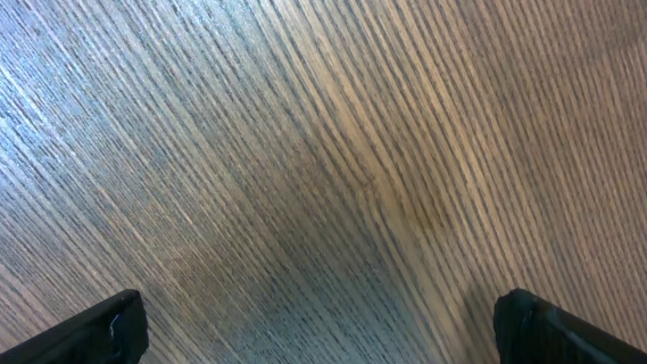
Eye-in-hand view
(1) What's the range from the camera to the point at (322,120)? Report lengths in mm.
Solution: 104
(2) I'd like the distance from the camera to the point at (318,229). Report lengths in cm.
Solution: 11.0
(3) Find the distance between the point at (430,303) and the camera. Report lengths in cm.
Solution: 11.9
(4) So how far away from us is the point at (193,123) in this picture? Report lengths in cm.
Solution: 10.1
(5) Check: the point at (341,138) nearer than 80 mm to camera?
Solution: no
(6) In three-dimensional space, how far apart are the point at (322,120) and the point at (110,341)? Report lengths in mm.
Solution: 74
